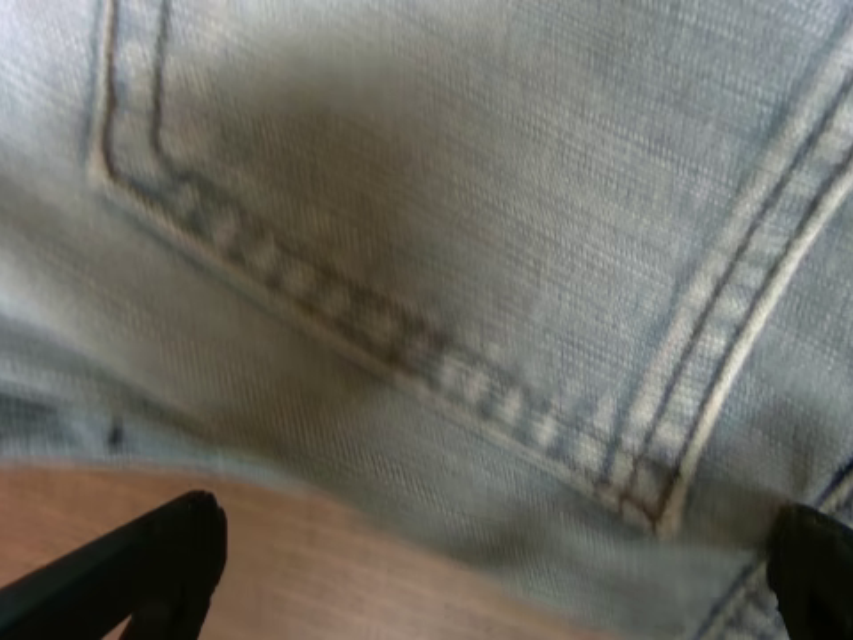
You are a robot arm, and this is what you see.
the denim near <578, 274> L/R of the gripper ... Right
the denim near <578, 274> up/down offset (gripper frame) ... 37 millimetres up
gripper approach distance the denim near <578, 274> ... 18 millimetres
